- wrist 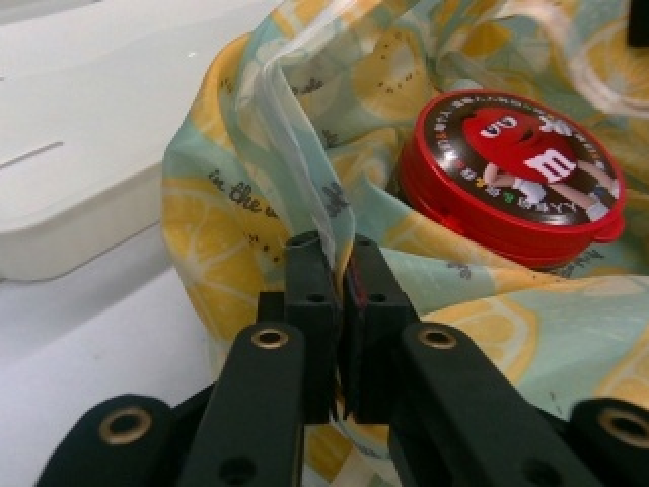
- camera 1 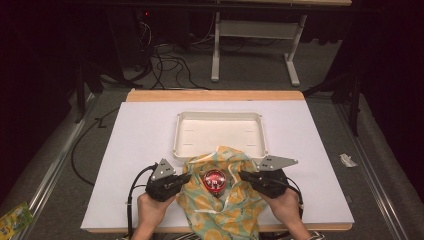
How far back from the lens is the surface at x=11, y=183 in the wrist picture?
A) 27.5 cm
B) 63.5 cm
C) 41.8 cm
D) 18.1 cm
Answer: D
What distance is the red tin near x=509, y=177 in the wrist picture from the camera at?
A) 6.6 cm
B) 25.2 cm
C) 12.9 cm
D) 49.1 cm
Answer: C
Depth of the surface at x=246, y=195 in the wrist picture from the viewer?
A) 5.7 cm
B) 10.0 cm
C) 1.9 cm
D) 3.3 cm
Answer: B
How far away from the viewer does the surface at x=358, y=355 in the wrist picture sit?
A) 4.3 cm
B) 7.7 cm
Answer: B
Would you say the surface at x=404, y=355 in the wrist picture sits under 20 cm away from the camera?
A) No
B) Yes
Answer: B
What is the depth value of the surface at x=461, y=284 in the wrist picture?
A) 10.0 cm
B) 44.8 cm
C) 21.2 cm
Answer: A
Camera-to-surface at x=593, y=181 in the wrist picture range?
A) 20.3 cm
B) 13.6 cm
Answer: B
